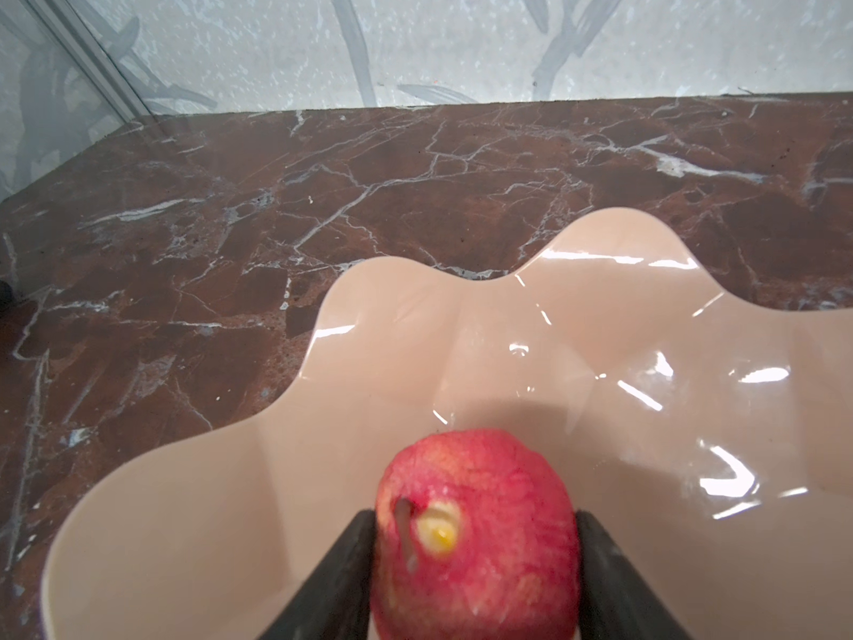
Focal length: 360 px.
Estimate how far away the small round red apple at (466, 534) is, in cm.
8.1
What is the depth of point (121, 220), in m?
0.332
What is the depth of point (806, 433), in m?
0.109
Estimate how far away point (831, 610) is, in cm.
9.8
